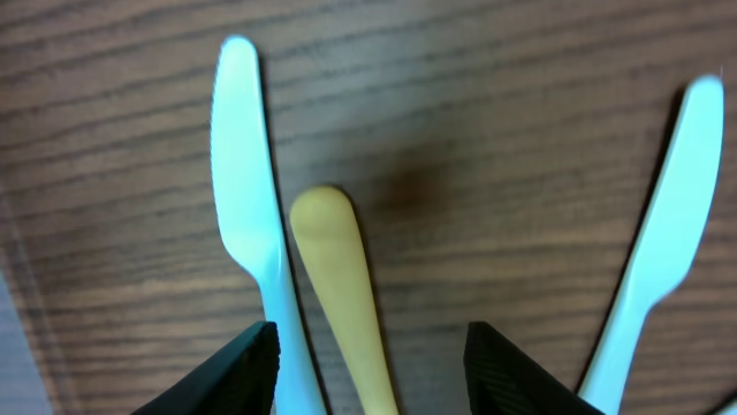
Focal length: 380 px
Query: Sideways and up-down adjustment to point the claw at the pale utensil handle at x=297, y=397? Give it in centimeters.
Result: 2.6 centimetres to the left and 5.8 centimetres down
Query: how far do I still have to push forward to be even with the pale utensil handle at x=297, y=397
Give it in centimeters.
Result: ~3.0 centimetres
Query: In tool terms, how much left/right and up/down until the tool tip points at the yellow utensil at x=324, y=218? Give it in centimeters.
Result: 1.5 centimetres to the left and 1.1 centimetres up
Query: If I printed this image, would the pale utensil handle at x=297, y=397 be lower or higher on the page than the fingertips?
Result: lower
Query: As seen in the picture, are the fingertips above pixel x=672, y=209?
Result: no
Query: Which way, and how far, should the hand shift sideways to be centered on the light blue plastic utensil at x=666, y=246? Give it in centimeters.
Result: 11.2 centimetres to the right
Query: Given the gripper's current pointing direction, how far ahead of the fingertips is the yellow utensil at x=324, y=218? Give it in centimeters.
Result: ~4.9 centimetres
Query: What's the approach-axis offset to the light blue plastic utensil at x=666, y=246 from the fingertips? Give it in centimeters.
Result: ~4.8 centimetres
